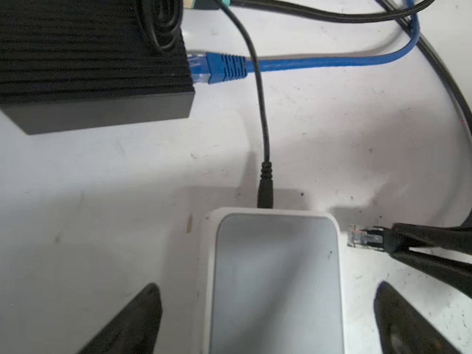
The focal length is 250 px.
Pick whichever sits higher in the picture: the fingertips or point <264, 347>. the fingertips
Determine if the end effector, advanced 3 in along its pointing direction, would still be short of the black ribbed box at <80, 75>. no
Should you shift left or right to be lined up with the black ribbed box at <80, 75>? left
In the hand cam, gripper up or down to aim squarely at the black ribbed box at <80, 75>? up
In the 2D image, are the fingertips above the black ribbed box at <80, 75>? no
